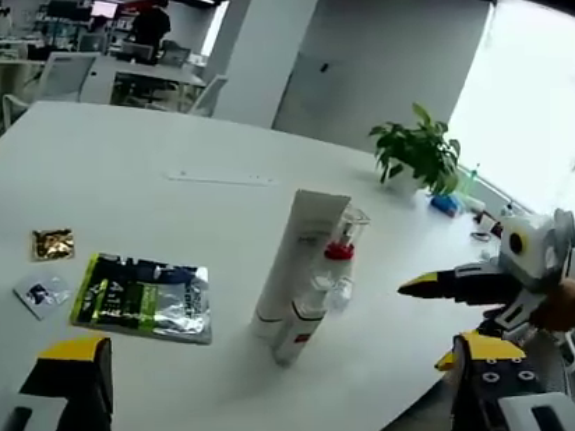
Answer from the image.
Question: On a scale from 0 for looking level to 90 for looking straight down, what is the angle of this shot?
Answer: 26°

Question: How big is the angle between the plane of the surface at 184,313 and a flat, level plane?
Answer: 1°

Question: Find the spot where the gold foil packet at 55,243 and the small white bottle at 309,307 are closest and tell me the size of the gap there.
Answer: 27.9 cm

